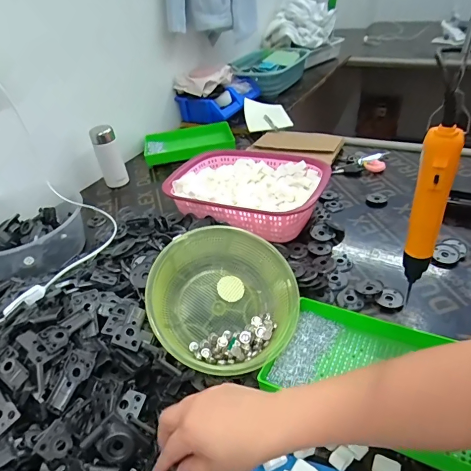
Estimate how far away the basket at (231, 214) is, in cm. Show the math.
Opposite edges: (173, 171), (311, 216)
Actual size ≈ 29.1 cm
Size in pixels = √((311 − 173)² + (216 − 171)²) = 145 px
Focal length ≈ 380 px
Distance = focal length × actual size ÷ size in pixels = 380 × 29.1 ÷ 145 = 76.3 cm
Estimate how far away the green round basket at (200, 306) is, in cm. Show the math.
Opposite edges: (144, 301), (299, 301)
Actual size ≈ 20.7 cm
Size in pixels = 299 − 144 = 155 px
Distance = focal length × actual size ÷ size in pixels = 380 × 20.7 ÷ 155 = 50.7 cm
